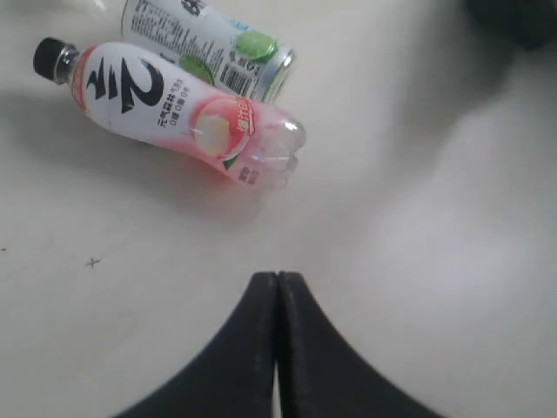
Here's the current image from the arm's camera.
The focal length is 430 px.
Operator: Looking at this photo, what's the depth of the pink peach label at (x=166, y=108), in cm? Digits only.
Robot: 30.9
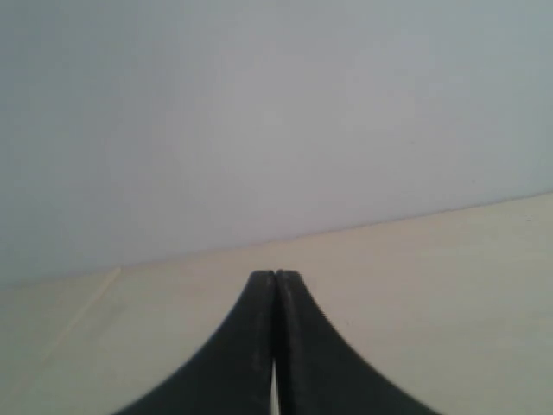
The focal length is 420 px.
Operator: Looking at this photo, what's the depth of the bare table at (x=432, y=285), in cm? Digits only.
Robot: 51.0
